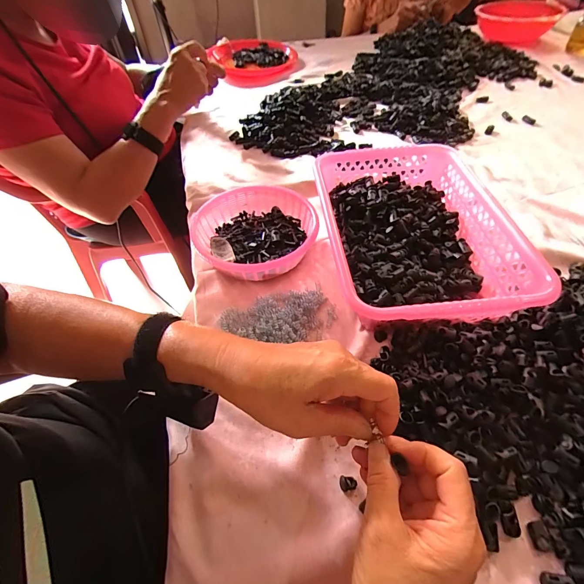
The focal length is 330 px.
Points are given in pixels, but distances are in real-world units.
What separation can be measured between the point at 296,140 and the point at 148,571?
66.8cm

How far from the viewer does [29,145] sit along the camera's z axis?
50.0 centimetres

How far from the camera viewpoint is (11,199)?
206.6 cm

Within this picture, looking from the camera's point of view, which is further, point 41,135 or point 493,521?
point 41,135

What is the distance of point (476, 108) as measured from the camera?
2.433ft

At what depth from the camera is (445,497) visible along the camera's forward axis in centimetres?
21.0

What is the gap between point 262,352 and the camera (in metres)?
0.243

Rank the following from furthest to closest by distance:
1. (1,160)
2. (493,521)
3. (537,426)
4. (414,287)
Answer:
(1,160)
(414,287)
(537,426)
(493,521)

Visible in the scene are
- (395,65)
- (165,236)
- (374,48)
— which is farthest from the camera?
(374,48)

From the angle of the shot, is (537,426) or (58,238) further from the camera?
(58,238)

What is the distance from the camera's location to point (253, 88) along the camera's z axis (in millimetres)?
866

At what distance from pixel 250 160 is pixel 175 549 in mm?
597

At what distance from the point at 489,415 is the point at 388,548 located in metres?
0.169

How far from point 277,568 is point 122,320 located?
0.750 feet

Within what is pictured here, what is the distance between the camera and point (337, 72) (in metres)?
0.898

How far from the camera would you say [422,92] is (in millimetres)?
745

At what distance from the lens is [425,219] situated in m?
0.470

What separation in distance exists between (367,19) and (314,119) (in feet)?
2.846

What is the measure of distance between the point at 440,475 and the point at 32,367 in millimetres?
334

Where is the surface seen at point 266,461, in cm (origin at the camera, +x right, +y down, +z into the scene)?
(-2.4, 15.6, 30.4)

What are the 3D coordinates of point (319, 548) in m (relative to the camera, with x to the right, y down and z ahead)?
(0.022, 0.203, 0.262)

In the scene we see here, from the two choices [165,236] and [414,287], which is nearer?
[414,287]

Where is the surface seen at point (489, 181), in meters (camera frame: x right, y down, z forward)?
(0.337, -0.189, 0.562)
